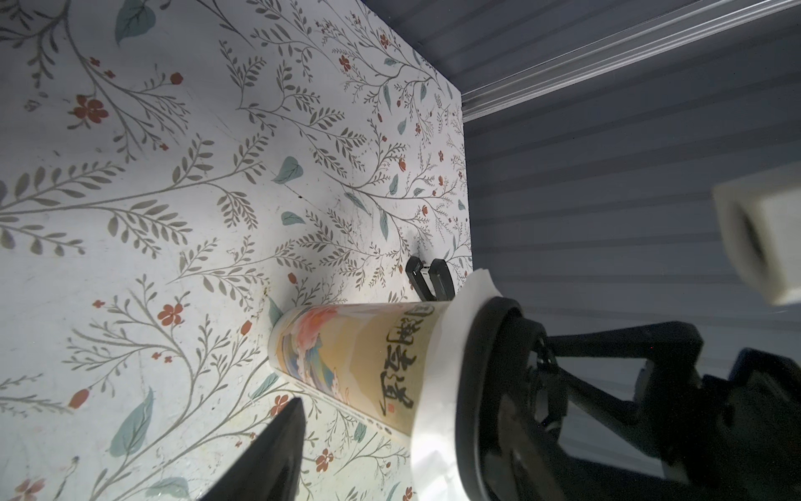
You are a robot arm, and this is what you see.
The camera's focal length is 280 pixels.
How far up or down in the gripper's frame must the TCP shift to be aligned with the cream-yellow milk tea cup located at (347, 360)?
Down: 1.3 inches.
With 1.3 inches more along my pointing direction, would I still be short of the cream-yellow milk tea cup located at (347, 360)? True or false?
True.
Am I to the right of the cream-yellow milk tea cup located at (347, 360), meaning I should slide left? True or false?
True.
